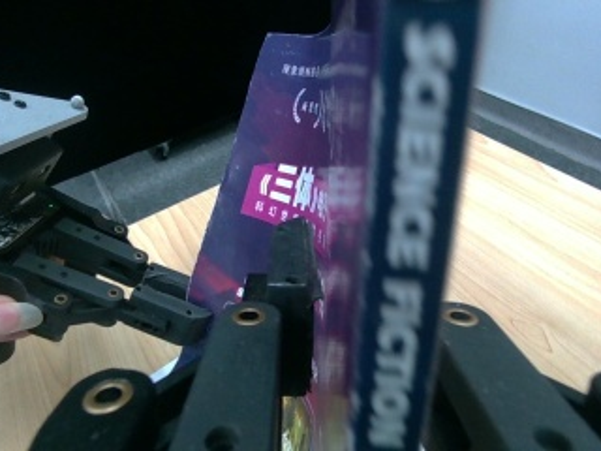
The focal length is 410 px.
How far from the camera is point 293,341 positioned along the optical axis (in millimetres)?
79

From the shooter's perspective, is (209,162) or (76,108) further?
(209,162)

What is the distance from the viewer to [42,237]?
20.5 cm

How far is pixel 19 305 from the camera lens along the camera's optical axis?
17.4 cm

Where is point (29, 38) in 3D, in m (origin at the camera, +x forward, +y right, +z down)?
(1.016, -0.690, -0.475)

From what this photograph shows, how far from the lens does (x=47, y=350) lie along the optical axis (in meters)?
0.305

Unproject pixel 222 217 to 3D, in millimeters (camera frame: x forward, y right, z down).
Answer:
(194, -37, -4)

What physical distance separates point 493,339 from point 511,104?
5.542ft

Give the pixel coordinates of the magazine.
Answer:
(404, 188)

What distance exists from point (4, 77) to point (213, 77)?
1.988 ft

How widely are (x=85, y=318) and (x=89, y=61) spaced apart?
118.6 cm

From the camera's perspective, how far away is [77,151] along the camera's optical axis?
1.277 meters

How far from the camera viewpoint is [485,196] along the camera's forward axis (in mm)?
393

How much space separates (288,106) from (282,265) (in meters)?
0.109

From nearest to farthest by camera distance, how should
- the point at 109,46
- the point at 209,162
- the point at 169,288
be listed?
1. the point at 169,288
2. the point at 109,46
3. the point at 209,162

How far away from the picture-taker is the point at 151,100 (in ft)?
4.338

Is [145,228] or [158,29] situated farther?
[158,29]

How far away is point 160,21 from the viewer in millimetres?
1183
